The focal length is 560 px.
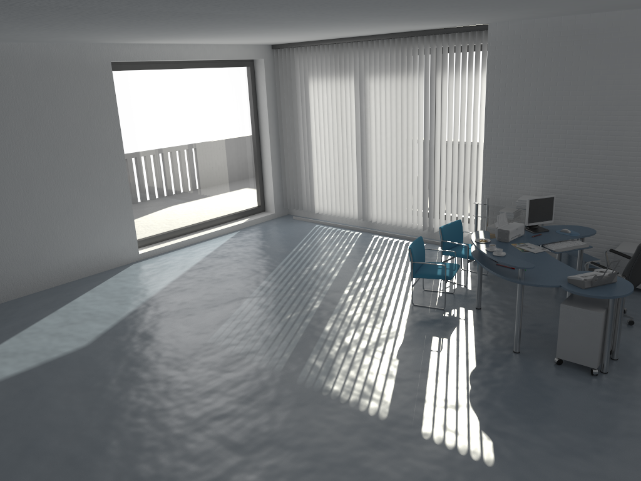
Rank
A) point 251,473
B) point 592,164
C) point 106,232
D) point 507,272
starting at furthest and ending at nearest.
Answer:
point 106,232, point 592,164, point 507,272, point 251,473

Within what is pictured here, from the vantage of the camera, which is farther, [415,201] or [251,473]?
[415,201]

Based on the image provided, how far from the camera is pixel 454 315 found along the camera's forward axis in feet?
20.4

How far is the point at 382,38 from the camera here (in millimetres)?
8558

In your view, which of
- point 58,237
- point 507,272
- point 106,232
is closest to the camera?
point 507,272

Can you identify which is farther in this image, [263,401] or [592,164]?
[592,164]

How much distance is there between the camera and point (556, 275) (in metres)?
5.18

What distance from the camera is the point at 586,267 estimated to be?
5734 millimetres

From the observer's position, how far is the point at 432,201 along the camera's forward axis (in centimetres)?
880

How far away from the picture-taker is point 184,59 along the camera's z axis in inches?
344

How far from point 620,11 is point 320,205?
558 centimetres

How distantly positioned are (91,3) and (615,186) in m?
6.16

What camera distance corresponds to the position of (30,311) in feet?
22.6

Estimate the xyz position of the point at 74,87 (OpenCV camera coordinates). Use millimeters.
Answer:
(-3321, -2060, 7504)

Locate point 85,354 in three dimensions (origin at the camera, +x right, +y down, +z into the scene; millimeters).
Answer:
(-2427, 1180, 5732)

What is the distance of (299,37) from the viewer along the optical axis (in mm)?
8501

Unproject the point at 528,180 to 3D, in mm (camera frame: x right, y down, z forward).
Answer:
(2846, -817, 7591)

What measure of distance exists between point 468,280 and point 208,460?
434 cm

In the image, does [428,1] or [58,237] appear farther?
[58,237]

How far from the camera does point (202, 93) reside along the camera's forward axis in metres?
9.49

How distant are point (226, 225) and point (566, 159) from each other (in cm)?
573

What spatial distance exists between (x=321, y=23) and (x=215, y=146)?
165 inches

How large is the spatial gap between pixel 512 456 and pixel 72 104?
6.82m
